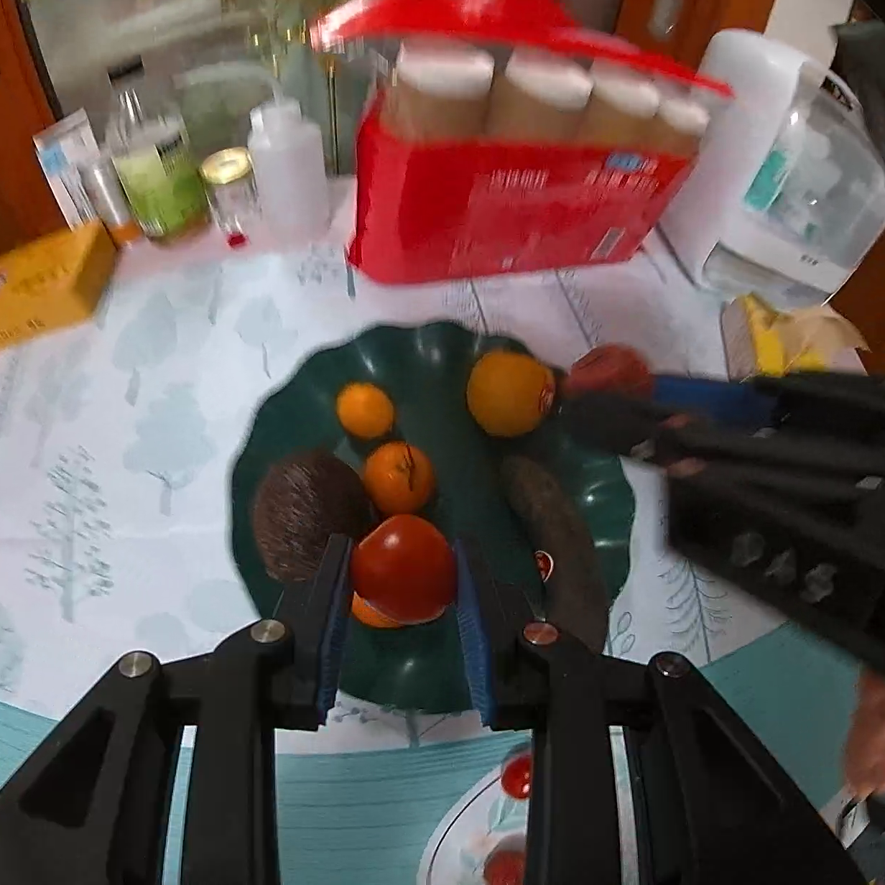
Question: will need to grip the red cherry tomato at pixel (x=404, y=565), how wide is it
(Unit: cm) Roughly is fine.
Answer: Approx. 3 cm.

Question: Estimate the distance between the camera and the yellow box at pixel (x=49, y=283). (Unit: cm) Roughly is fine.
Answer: Approx. 29 cm.

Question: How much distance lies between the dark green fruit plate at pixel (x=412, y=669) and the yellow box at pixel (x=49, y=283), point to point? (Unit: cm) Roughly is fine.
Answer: Approx. 43 cm.

